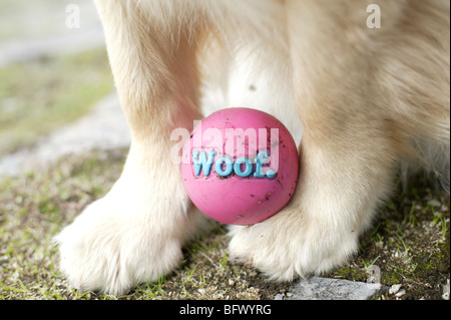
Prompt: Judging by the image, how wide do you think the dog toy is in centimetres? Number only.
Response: 6.9

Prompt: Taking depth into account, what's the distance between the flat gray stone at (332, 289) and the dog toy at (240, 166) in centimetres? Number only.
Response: 9.1

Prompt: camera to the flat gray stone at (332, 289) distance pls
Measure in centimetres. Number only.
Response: 43.0

